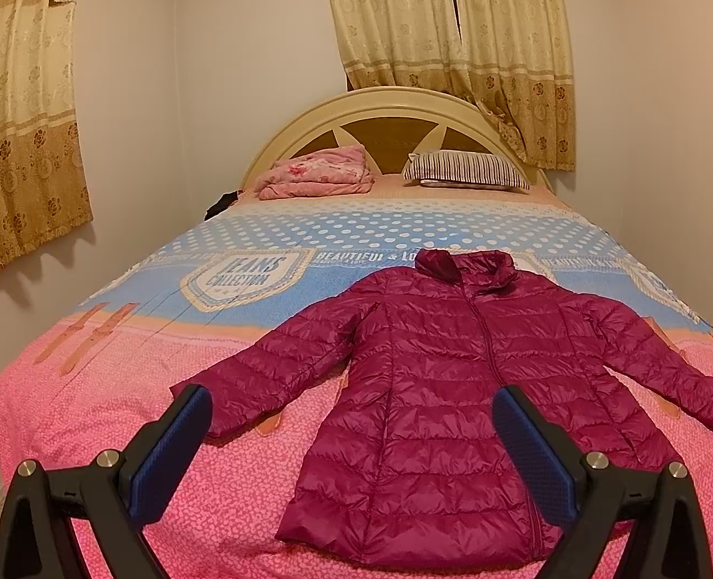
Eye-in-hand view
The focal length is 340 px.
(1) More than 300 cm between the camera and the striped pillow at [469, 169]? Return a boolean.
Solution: false
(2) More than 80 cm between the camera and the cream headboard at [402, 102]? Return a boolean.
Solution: true
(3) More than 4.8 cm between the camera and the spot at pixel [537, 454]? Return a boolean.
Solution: true
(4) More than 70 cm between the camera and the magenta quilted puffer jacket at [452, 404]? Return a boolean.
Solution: false
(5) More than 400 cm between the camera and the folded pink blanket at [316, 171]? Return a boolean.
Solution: false
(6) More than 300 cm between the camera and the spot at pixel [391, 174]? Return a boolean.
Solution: false
